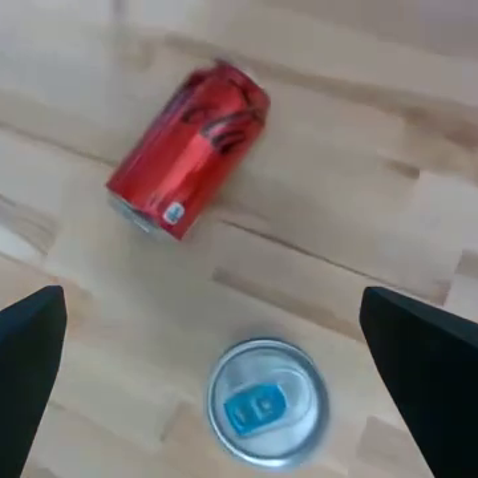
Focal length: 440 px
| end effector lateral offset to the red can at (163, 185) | Left: 0.024 meters. |
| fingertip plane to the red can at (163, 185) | 0.175 meters. |
